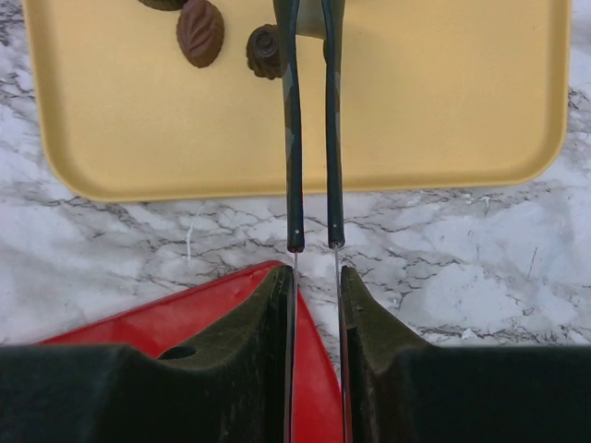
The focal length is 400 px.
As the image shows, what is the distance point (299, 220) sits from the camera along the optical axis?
139 mm

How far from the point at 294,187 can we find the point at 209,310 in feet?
0.499

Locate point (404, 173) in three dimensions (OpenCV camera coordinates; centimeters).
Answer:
(6.8, -3.0, 24.5)

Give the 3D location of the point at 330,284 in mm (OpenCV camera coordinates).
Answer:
(23, 41, 260)

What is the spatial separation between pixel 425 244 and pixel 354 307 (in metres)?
0.171

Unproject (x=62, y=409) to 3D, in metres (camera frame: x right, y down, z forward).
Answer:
(-0.018, 0.014, 0.032)

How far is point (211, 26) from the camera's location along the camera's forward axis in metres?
0.226

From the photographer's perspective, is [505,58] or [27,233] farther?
[27,233]

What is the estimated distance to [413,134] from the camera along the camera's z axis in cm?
24.1

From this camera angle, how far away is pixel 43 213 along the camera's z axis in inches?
10.28

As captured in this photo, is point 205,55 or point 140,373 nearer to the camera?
point 140,373

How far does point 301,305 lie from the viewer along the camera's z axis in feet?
0.848

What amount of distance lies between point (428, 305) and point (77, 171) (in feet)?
0.769

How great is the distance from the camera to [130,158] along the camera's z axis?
0.251 meters

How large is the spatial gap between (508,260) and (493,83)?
114 mm

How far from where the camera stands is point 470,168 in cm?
24.2

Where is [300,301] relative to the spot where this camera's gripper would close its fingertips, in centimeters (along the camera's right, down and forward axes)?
(-0.5, 3.1, 10.8)

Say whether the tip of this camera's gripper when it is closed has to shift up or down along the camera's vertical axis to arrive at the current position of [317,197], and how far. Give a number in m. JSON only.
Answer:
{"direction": "up", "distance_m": 0.034}

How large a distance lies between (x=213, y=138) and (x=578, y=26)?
0.770 ft

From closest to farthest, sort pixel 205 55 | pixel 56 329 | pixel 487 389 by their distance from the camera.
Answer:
pixel 487 389 < pixel 205 55 < pixel 56 329

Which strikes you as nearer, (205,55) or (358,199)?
(205,55)

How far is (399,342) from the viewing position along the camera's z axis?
7.6 centimetres

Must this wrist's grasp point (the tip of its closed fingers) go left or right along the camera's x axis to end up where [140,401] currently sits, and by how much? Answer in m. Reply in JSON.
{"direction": "left", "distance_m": 0.022}

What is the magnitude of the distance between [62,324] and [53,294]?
20mm

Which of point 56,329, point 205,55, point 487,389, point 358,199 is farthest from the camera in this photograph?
point 56,329

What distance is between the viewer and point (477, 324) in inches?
10.21

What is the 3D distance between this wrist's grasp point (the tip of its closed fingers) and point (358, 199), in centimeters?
11.2
